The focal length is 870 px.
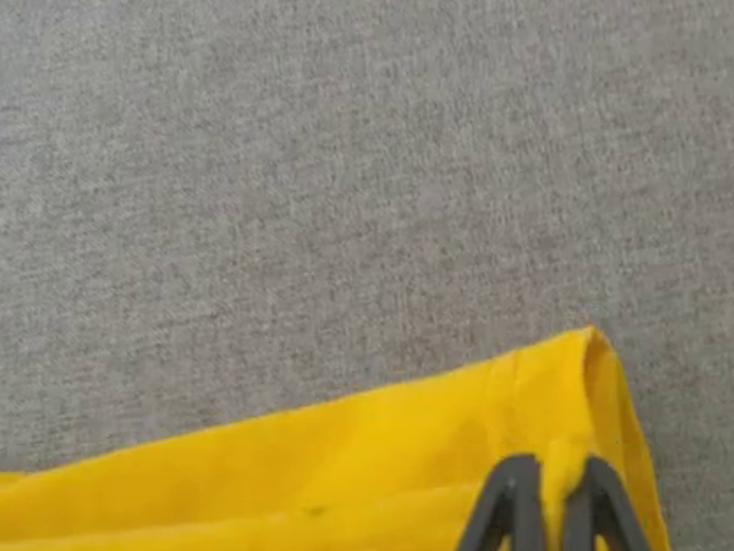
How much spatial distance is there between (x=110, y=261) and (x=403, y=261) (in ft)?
0.22

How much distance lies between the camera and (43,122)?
0.23m

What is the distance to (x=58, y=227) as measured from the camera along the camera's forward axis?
0.21m

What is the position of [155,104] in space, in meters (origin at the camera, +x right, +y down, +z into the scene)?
(-0.048, -0.039, 0.223)

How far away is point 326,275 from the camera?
183mm

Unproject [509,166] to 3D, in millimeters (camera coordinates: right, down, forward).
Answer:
(29, -23, 182)

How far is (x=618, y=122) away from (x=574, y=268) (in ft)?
0.12

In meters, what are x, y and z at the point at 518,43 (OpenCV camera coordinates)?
(0.034, -0.052, 0.197)

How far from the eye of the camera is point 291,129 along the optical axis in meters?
0.20

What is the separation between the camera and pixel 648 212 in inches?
6.52

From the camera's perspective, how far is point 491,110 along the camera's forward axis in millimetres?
190

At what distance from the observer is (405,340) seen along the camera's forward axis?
170mm

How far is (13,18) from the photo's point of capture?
0.26 meters

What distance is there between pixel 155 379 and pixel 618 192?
0.10 meters

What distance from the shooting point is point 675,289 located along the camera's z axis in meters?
0.16

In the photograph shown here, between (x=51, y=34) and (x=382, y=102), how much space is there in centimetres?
9.8
